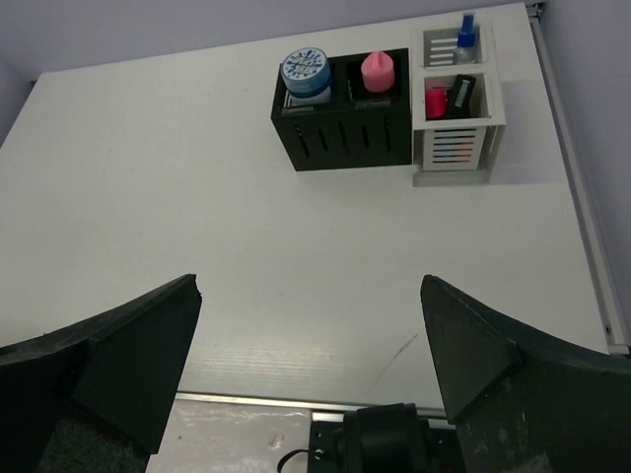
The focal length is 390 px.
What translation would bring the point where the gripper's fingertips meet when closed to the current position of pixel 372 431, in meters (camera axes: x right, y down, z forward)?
(0.047, 0.151, 0.181)

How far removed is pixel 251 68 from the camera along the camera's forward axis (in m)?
0.78

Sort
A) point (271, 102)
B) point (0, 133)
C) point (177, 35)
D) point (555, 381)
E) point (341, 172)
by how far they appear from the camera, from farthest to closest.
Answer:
1. point (0, 133)
2. point (177, 35)
3. point (271, 102)
4. point (341, 172)
5. point (555, 381)

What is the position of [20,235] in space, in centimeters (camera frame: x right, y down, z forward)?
(-56.3, 0.2, 70.9)

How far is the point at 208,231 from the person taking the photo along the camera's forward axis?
624mm

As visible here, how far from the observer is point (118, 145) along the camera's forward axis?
76.0 cm

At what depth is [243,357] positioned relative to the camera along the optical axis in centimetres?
52.3

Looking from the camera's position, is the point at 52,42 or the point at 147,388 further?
the point at 52,42

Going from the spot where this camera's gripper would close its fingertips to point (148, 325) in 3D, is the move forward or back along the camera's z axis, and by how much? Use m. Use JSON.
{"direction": "back", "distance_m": 0.043}

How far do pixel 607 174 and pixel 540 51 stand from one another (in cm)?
27.7

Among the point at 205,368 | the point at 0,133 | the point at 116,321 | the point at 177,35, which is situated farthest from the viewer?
the point at 0,133

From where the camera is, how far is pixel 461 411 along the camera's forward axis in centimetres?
10.5

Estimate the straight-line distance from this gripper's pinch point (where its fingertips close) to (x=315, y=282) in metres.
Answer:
0.40

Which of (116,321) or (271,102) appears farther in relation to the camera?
(271,102)

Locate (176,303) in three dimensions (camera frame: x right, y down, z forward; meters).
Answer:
(-0.048, 0.023, 0.126)

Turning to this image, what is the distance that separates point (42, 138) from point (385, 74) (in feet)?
2.48

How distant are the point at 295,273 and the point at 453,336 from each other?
456 mm

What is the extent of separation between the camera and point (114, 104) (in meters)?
0.82

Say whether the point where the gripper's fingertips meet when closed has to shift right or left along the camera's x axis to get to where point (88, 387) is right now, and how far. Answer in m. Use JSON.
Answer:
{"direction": "left", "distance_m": 0.043}

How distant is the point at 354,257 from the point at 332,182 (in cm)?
13.4

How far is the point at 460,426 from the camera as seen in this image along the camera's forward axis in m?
0.11

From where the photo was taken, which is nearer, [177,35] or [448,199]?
[448,199]

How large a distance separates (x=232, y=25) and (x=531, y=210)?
67.9 cm

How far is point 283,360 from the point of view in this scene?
50.9cm

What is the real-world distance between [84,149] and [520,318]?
0.83m

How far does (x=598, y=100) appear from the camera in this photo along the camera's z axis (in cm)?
52.5

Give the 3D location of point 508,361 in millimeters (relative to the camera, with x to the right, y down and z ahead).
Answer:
(37, 26, 78)
